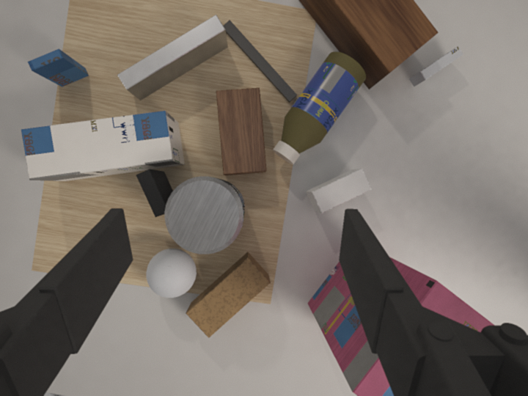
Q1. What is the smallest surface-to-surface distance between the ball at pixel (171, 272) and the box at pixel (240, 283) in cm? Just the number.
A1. 1.7

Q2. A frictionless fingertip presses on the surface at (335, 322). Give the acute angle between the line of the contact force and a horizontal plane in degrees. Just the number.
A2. 0

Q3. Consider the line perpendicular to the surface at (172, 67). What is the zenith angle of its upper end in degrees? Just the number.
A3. 90

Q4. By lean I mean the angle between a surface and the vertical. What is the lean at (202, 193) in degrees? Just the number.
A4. 90

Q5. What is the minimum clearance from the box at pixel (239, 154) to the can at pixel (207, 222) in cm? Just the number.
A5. 0.6

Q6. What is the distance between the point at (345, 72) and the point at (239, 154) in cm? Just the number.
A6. 14.9

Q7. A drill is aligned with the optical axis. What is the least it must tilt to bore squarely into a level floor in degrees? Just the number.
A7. 3

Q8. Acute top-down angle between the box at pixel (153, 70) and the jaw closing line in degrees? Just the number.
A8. 32

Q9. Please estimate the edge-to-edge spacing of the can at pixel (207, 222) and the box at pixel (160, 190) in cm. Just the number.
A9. 0.6

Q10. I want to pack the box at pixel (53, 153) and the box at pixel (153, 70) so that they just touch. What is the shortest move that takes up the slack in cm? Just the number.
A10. 3.3

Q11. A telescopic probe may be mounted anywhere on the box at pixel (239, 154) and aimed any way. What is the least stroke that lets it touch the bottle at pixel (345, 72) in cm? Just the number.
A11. 1.0

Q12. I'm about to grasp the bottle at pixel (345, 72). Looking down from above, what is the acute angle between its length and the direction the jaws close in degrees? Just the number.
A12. 55

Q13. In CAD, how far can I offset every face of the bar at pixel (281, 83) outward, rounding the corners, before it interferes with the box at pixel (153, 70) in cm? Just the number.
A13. 0.7

